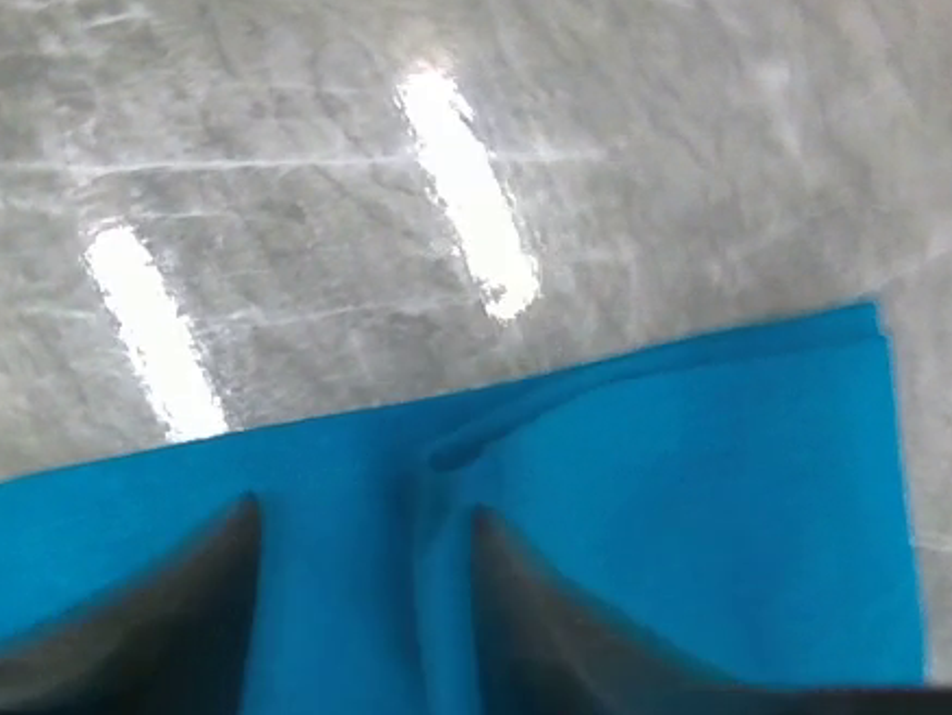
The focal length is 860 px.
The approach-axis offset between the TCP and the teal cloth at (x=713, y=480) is 4 centimetres.
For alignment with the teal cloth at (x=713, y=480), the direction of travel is right.
